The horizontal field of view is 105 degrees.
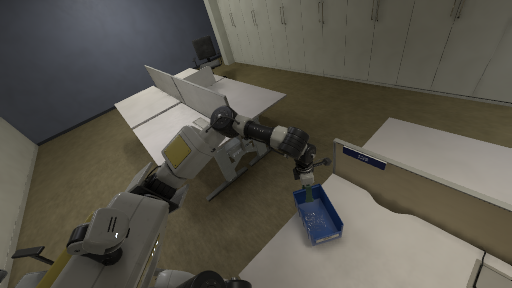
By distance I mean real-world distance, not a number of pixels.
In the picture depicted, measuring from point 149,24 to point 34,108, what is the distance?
311.3 centimetres

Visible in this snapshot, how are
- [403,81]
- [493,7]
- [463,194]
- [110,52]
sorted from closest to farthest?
[463,194], [493,7], [403,81], [110,52]

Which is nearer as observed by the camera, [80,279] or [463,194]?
[80,279]

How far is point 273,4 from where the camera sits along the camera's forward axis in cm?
369.8

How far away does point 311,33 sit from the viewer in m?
3.466

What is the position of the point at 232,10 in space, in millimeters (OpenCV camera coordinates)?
(-542, -3079, 4599)

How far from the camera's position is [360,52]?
3045 mm

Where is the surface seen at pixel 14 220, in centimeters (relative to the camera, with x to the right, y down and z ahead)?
(-315.9, 100.1, 260.9)

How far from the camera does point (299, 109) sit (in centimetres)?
314.1

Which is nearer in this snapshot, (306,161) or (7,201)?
(306,161)

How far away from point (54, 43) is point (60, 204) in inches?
136.73

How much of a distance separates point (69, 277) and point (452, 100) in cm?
363.1

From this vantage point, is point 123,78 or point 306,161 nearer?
point 306,161

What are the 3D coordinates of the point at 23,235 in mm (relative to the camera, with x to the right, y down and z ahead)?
(-2893, 1139, 2482)

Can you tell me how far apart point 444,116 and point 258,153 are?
7.262 feet

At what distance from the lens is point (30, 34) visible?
383.6cm

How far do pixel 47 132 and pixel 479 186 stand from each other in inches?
268.32

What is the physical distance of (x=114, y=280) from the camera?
490mm

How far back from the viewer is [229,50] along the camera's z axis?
5500mm

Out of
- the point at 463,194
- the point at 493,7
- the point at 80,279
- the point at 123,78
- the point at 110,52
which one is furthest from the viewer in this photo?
the point at 123,78

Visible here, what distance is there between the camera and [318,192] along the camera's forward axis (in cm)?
106.7

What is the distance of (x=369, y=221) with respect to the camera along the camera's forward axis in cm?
95.1

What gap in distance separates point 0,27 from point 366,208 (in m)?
6.253
